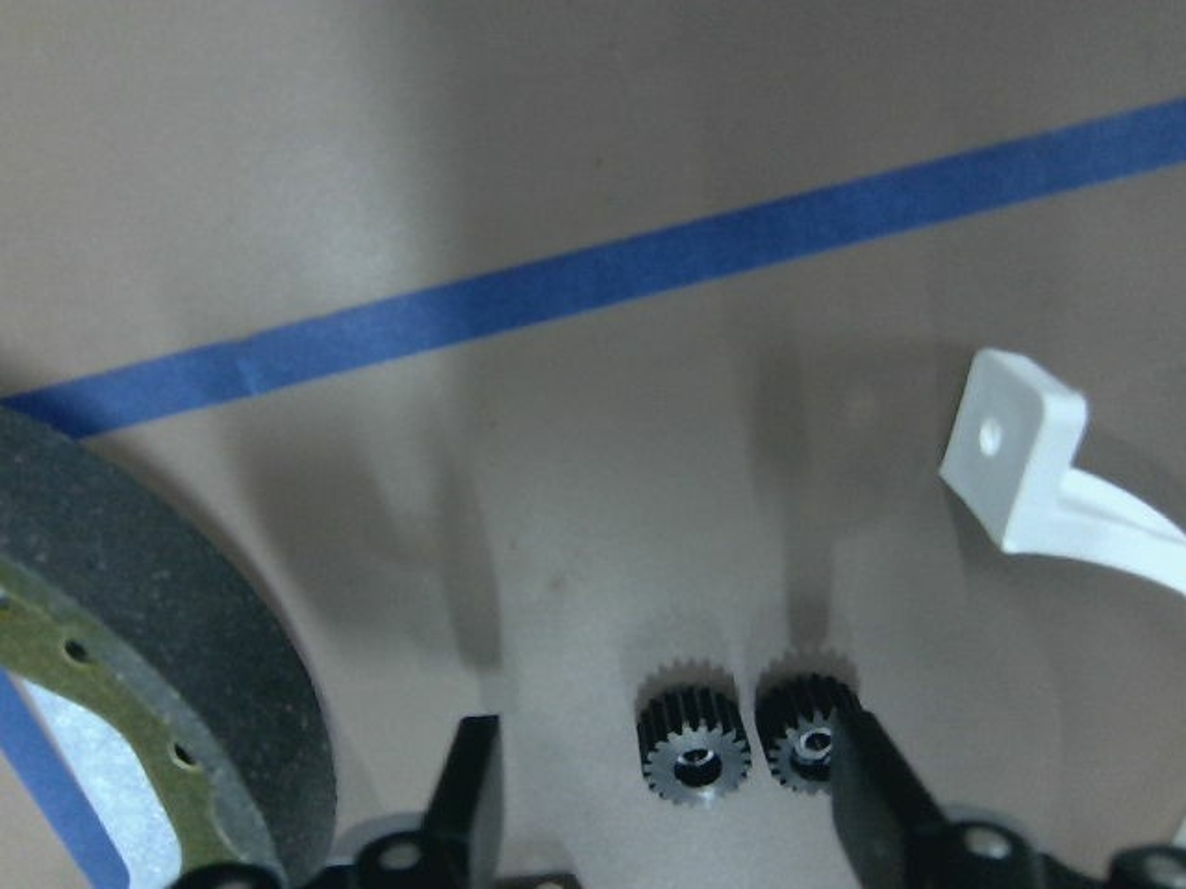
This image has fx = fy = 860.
Distance of the bearing gear at [693, 745] from the lens in centimetres? Just the number.
16.5
What's the bearing gear at [693, 745]'s width in centimetres? Just the number.
2.1
